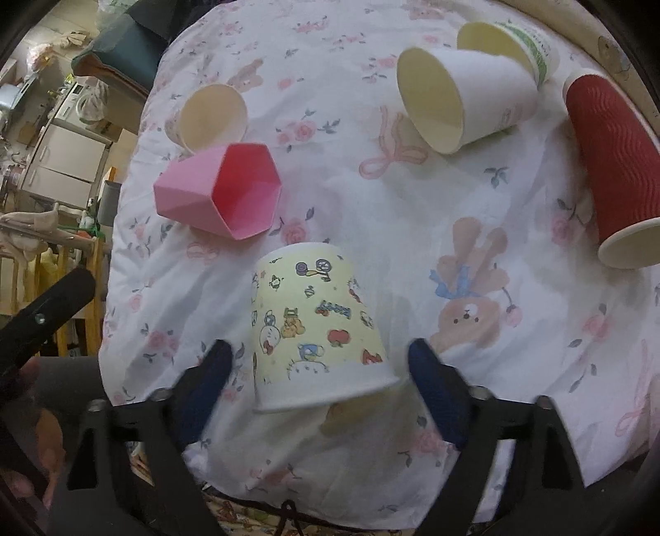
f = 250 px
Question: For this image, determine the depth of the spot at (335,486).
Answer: 119 millimeters

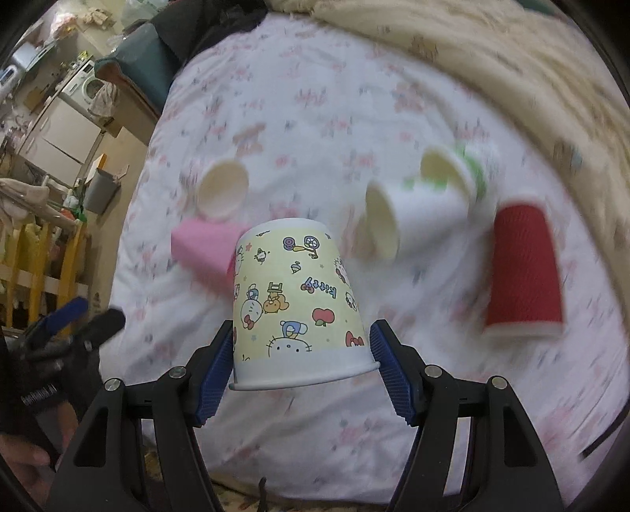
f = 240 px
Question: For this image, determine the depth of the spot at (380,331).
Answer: 96 millimeters

